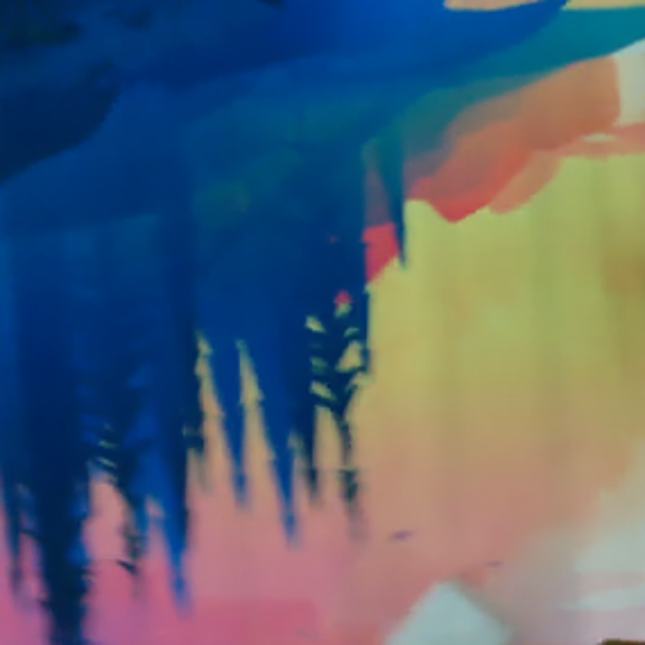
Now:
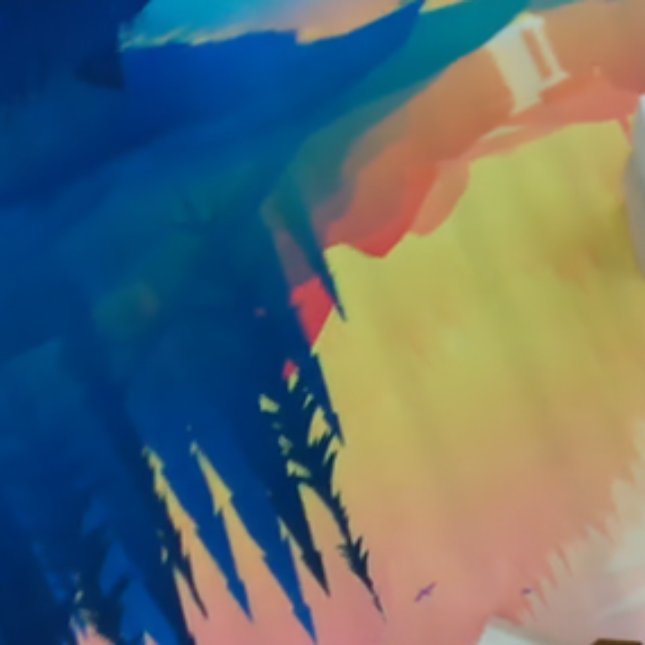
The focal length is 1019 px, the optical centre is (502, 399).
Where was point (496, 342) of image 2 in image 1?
[534, 330]
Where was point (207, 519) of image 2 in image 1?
[231, 410]
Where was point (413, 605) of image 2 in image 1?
[386, 544]
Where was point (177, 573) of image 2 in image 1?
[191, 451]
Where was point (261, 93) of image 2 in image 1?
[394, 45]
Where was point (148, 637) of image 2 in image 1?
[150, 498]
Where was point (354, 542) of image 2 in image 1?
[351, 470]
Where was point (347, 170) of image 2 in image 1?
[449, 135]
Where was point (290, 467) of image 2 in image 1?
[314, 386]
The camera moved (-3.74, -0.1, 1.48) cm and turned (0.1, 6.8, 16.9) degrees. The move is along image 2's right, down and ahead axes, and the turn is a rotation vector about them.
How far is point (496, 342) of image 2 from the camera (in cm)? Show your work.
Match in image 1: (534, 330)
Lens distortion: small
Corrected for the turn = (534, 330) rotated by (-0.1, -6.8, -16.9) degrees = (393, 343)
Shift in x = 393 - 496 = -103 px
Pixels from centre = 393 - 502 = -109 px
Depth = (focal length × move right - pixels from centre × move ahead) / shift = (1019 × (-3.74) - (-109) × 1.48) / (-103) = (-3811.06 - (-161.32)) / (-103) = -3649.74 / (-103) = 35.4 cm
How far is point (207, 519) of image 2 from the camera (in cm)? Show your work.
Match in image 1: (231, 410)
Lens distortion: small
Corrected for the turn = (231, 410) rotated by (-0.1, -6.8, -16.9) degrees = (114, 512)
Shift in x = 114 - 207 = -93 px
Pixels from centre = 114 - 502 = -388 px
Depth = (focal length × move right - pixels from centre × move ahead) / shift = (1019 × (-3.74) - (-388) × 1.48) / (-93) = (-3811.06 - (-574.24)) / (-93) = -3236.82 / (-93) = 34.8 cm
